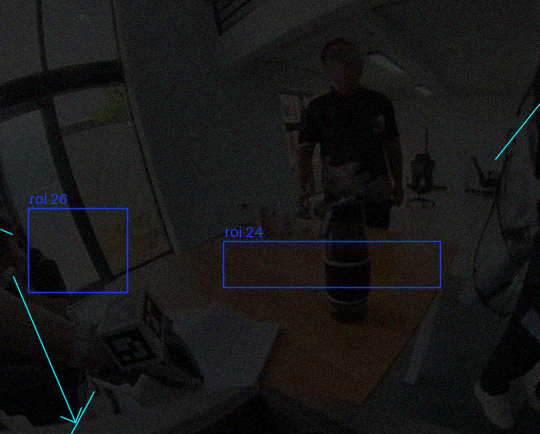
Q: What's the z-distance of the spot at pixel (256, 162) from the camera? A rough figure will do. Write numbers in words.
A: one hundred fifty-two inches
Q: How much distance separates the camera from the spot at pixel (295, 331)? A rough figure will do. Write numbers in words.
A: eighteen inches
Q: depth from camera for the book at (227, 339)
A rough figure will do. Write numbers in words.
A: eighteen inches
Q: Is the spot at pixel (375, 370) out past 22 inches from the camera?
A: no
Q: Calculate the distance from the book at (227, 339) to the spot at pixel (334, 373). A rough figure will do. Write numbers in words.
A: nine inches
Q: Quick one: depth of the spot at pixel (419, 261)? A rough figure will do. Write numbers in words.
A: twenty-six inches
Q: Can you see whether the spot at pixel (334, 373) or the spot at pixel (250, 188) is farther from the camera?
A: the spot at pixel (250, 188)
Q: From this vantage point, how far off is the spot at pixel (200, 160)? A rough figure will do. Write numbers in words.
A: one hundred twenty-seven inches
